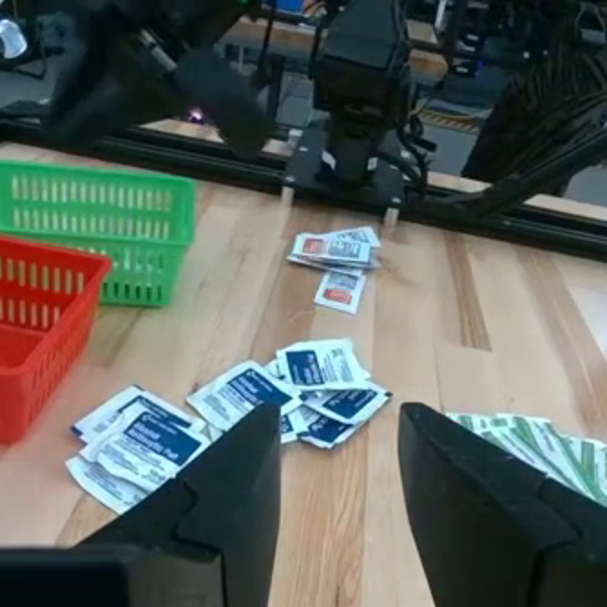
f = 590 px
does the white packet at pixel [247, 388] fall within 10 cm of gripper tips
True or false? false
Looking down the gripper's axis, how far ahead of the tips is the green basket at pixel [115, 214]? 14.5 in
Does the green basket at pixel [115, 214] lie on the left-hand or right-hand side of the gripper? left
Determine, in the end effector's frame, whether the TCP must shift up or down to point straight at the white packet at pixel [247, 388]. down
